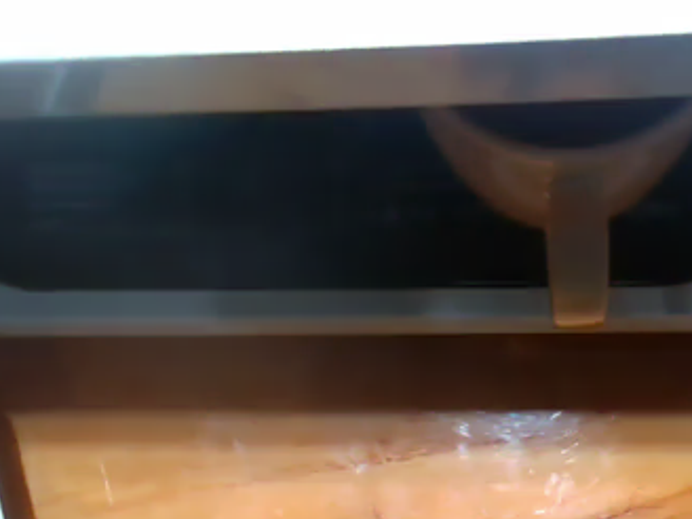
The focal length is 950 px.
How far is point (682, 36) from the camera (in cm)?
10.4
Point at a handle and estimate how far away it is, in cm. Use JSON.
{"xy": [579, 214], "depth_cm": 23.6}
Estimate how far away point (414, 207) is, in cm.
32.3
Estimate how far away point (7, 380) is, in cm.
39.5
